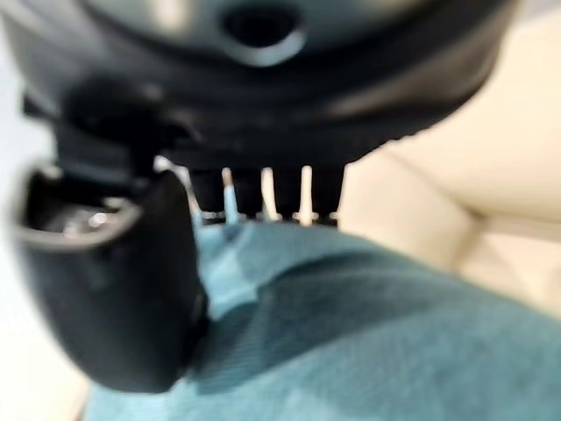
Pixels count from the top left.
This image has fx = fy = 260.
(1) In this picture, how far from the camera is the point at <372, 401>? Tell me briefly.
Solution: Around 2.4 inches.
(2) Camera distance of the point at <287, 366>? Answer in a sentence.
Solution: I'd estimate 2.7 inches.
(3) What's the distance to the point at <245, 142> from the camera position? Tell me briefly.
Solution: Maybe 2.4 inches.
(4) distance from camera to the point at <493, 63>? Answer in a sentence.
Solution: That's 2.2 inches.
